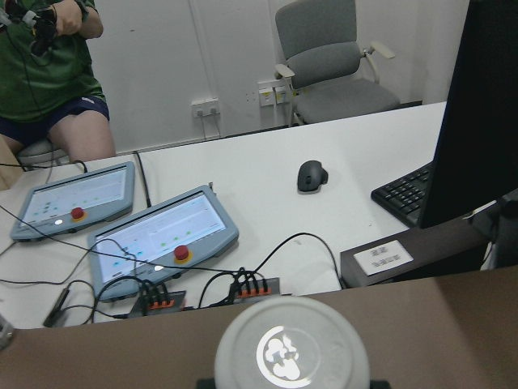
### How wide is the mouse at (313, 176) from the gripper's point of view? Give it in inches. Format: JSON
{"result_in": 2.9}

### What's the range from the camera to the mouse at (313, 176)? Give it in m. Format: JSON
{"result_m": 0.883}

